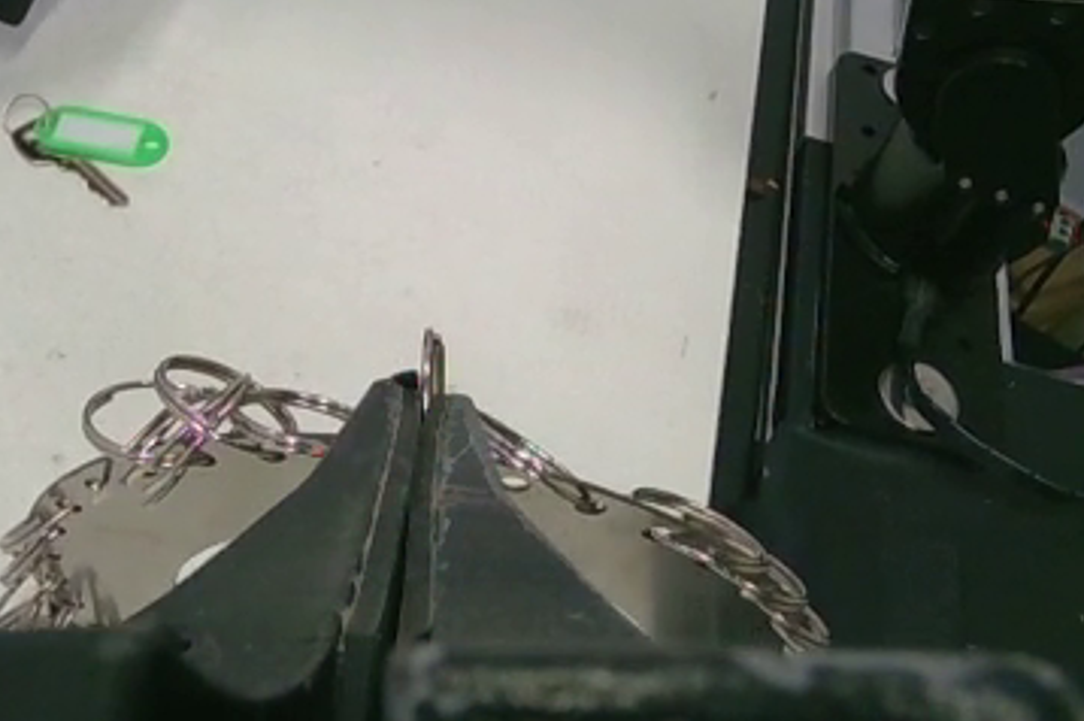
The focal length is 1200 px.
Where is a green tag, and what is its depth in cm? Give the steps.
Location: (89, 134)
Edge pixels: (38, 126), (166, 147)
Apparent size = √((166 − 38)² + (147 − 126)²) = 130 px
Physical size ≈ 4.8 cm
Depth = focal length × physical size ÷ apparent size = 1200 × 4.8 ÷ 130 = 44.3 cm
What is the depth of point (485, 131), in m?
0.48
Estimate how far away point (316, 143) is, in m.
0.46
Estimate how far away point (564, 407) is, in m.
0.41
